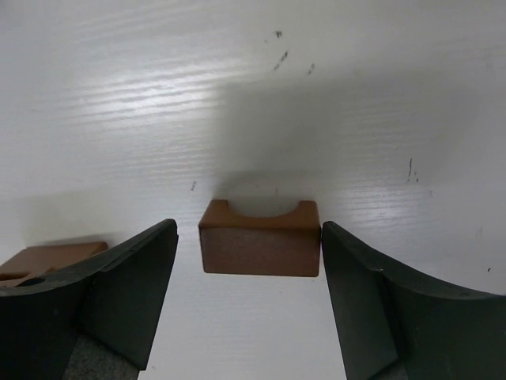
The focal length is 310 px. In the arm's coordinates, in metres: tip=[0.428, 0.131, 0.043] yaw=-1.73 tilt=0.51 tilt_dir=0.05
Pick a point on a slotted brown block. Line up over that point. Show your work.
Slotted brown block: at (239, 245)
Spot straight below the gripper: (247, 227)
Error right in the image: about -0.004 m
Error up in the image: about -0.009 m
Image right, in the arm's axes = (cos(yaw), sin(yaw)) = (cos(-1.73), sin(-1.73)) = (-0.159, -0.987)
Image up, in the arm's axes = (-sin(yaw), cos(yaw)) = (0.987, -0.159)
Move = error right * image right + error up * image up = -0.004 * (-0.159, -0.987) + (-0.009) * (0.987, -0.159) = (-0.008, 0.005) m
Goal = tip + move = (0.428, 0.131) + (-0.008, 0.005) = (0.420, 0.136) m
Distance to move = sqrt((-0.008)^2 + 0.005^2) = 0.009 m
Lined up to begin with (within 0.02 m)? 0.009 < 0.02, so yes
